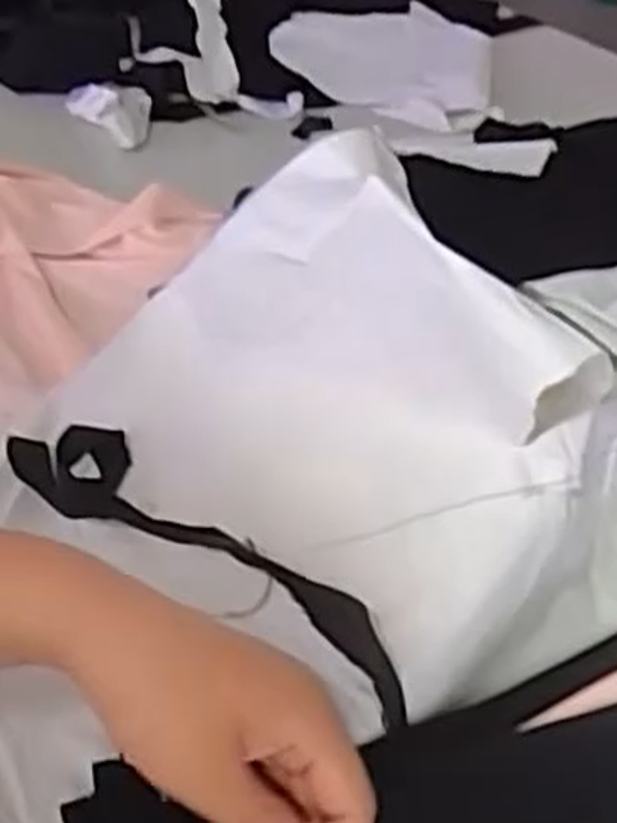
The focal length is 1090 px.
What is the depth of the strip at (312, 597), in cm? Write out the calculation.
Opposite edges: (8, 439), (406, 703)
True span: about 21.8 cm
Apparent span = sqrt((406 - 8)^2 + (703 - 439)^2) = 478 px
Depth = focal length * true span / apparent span = 1090 * 21.8 / 478 = 49.7 cm
